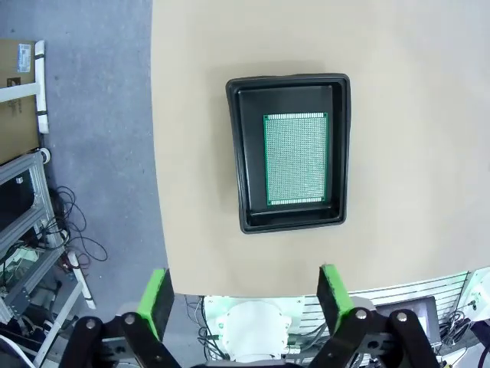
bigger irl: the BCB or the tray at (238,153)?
tray
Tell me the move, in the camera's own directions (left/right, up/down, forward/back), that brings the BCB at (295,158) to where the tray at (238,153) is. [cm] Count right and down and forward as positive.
(-7.2, -0.1, -3.7)
